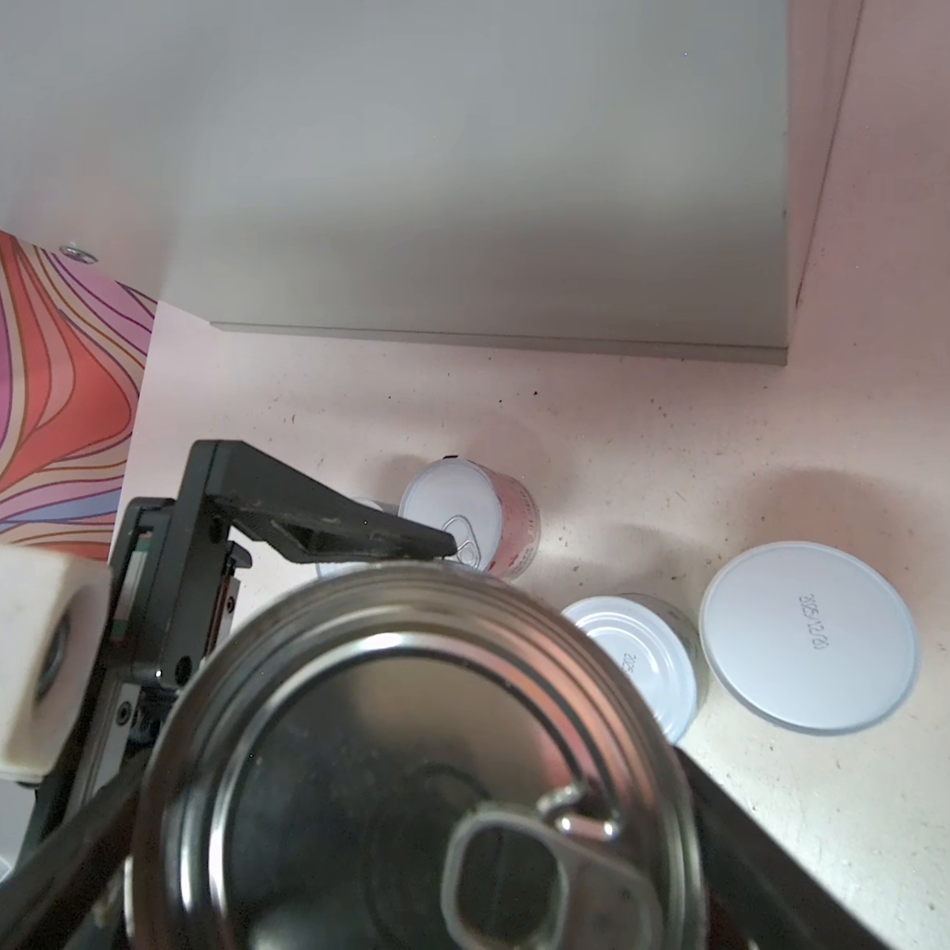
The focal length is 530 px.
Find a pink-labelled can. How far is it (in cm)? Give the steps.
Position in the image: (463, 499)
Edges: (407, 488), (537, 541)
Size in pixels = √((537 − 407)² + (541 − 488)²) = 140 px
True size ≈ 9.1 cm
Distance from the camera = focal length × true size / size in pixels = 530 × 9.1 / 140 = 34.5 cm
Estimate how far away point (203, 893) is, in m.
0.080
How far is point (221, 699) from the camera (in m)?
0.084
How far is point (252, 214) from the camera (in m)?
0.278
